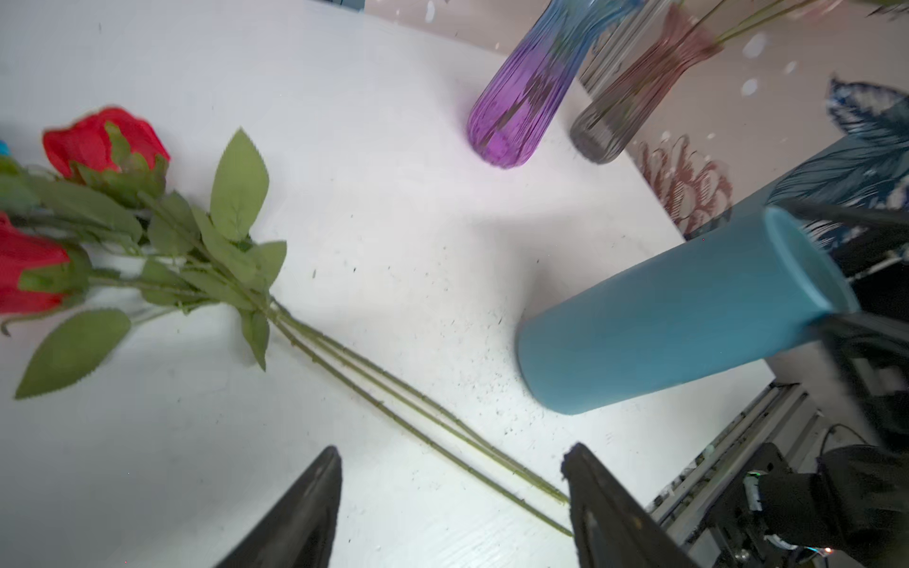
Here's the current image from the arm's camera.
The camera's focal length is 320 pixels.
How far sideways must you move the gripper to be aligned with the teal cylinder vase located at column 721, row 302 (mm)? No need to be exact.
The lateral shift required before the jaws line up with the teal cylinder vase located at column 721, row 302 is 156 millimetres right.
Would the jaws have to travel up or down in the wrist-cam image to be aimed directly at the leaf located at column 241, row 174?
In this camera frame, the fingers aim at the leaf located at column 241, row 174 once they move up.
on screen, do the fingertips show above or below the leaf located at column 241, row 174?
In the photo, the fingertips are below the leaf located at column 241, row 174.
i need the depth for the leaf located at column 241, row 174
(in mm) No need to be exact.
The camera sees the leaf located at column 241, row 174 at a depth of 224 millimetres.
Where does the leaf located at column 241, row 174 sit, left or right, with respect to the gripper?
Horizontally, the leaf located at column 241, row 174 is offset from the gripper to the left.
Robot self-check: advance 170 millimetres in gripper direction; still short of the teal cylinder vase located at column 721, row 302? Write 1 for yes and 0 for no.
0
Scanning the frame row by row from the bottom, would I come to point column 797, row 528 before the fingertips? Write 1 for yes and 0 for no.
1.
